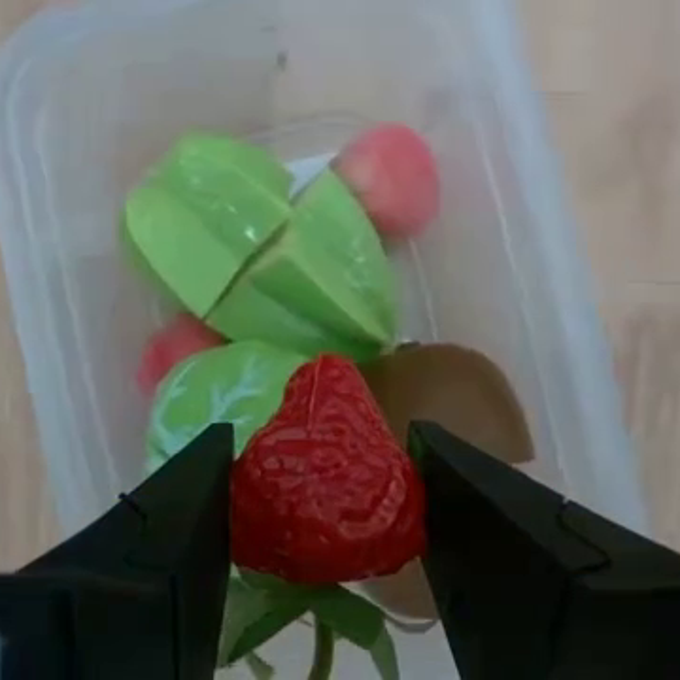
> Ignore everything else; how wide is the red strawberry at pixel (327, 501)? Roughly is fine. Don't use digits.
twenty-six millimetres
